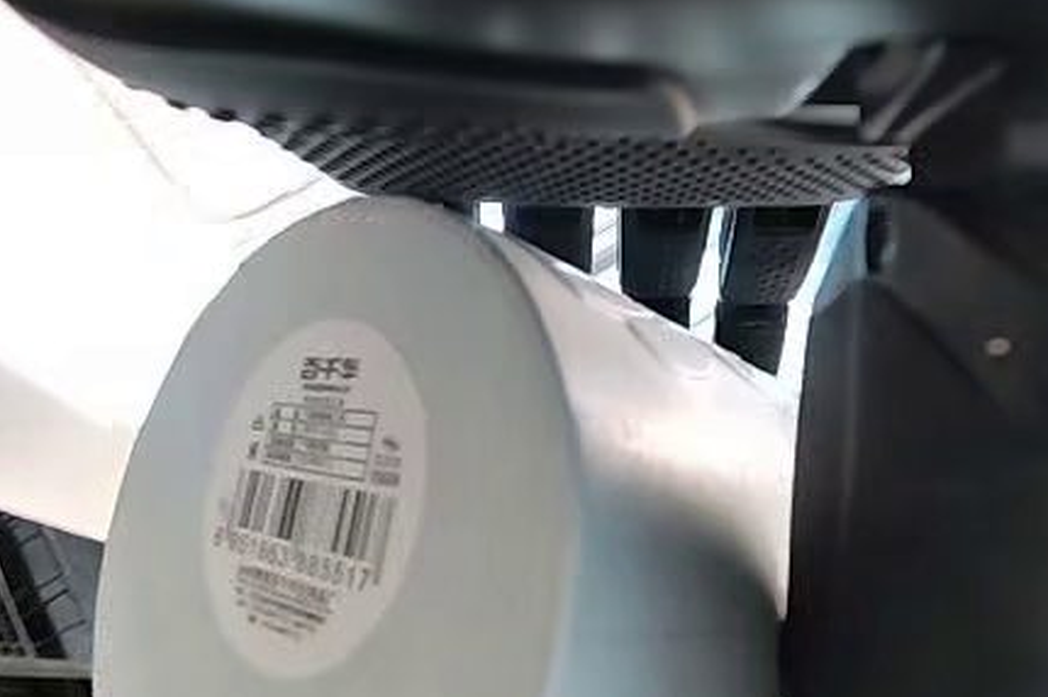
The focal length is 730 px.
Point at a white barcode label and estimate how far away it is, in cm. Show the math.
Location: (318, 491)
Edges: (283, 677), (348, 322)
Apparent span = sqrt((348 - 283)^2 + (677 - 322)^2) = 361 px
Actual span: about 3.2 cm
Depth = focal length * actual span / apparent span = 730 * 3.2 / 361 = 6.5 cm
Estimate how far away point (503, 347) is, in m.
0.058
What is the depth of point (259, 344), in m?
0.074
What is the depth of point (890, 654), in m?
0.053
